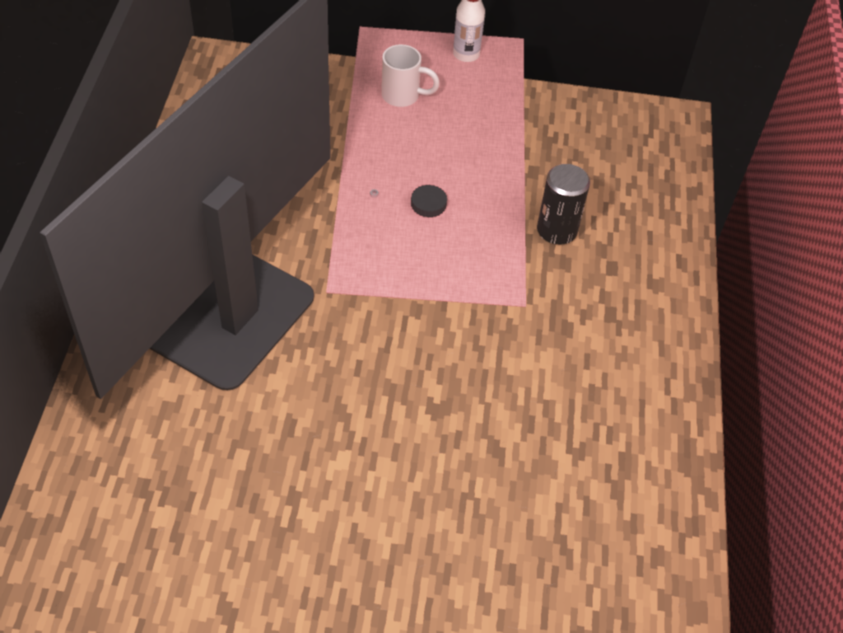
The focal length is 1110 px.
Question: how far the mug @ (404, 76) from point (151, 261)
In meters, please. Just the number.
Answer: 0.7

Question: distance from camera to point (271, 279), in meters? Just the number.
Answer: 1.7

Question: What is the depth value of point (151, 261), in meters? Just the number.
Answer: 1.4

Question: Distance between the can @ (563, 203) and point (213, 427) please
In meters, please. Just the number.
Answer: 0.6

